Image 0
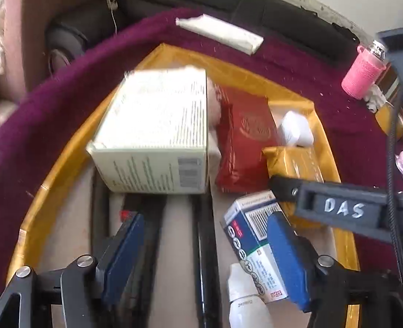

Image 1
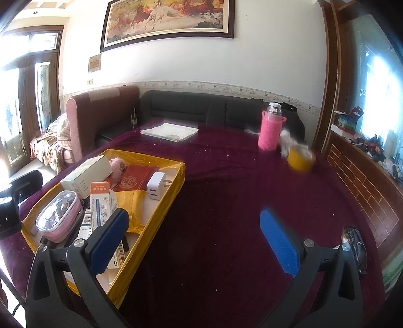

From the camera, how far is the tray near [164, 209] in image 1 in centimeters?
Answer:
24.6 cm.
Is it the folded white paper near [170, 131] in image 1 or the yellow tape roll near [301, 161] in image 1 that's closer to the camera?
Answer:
The yellow tape roll.
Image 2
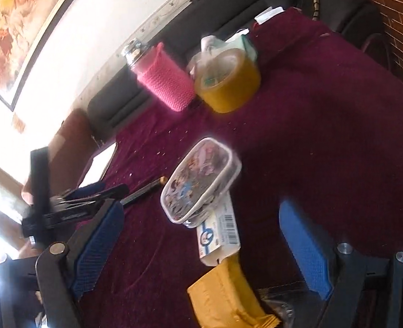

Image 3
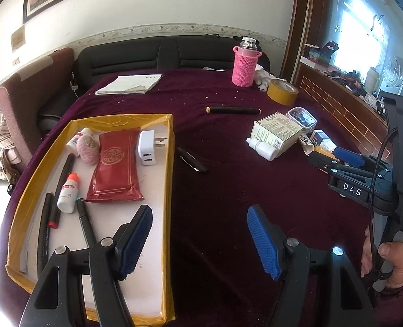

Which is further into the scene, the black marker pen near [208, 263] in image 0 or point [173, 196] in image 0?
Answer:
Point [173, 196] in image 0.
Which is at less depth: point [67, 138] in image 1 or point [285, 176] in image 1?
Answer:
Point [285, 176] in image 1.
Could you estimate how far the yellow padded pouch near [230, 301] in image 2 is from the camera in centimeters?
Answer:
15.0 cm.
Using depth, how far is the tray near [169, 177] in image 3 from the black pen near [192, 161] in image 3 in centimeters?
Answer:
6.8 cm.
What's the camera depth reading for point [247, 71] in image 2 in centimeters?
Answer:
31.9 cm.
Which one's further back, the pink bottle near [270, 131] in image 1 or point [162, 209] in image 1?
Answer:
The pink bottle near [270, 131] in image 1.
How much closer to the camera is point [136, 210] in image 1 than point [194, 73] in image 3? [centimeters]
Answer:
40.1 cm.
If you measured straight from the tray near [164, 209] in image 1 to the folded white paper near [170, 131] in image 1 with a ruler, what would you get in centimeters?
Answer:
45.0 cm.
